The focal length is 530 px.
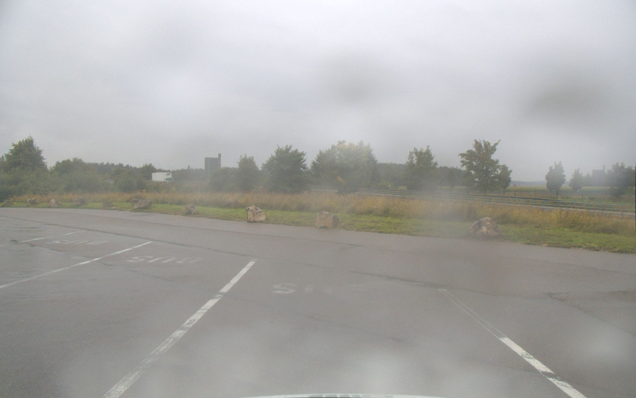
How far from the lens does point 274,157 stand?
75428 mm

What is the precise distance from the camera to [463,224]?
60.5ft

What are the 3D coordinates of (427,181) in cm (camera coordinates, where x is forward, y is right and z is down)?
(7939, 1547, -203)

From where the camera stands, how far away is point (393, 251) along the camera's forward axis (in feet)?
45.0

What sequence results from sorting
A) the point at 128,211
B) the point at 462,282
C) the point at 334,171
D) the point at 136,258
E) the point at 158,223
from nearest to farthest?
the point at 462,282 < the point at 136,258 < the point at 158,223 < the point at 128,211 < the point at 334,171

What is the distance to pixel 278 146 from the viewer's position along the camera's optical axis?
254 ft

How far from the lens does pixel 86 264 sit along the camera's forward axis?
11.4m

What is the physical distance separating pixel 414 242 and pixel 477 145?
2097 inches

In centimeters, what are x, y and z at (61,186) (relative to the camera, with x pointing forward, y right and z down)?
(7176, -3513, -116)

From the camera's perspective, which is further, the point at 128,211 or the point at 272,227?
the point at 128,211

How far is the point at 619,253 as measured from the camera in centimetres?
1260

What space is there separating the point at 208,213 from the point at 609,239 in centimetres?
1895

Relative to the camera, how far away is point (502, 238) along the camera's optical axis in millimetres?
15700

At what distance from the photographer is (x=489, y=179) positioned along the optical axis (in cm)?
6714

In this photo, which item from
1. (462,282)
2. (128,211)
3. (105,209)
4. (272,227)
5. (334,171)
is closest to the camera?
(462,282)

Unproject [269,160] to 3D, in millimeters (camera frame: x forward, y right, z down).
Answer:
(76794, -7668, -4869)

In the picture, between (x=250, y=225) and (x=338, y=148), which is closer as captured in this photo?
(x=250, y=225)

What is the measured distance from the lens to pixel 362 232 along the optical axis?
1798 cm

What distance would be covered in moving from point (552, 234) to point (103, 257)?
12300 mm

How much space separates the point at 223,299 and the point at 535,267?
6493 mm

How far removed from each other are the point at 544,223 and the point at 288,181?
5944 cm

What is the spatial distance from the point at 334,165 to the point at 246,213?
31.2 m

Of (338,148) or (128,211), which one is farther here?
(338,148)
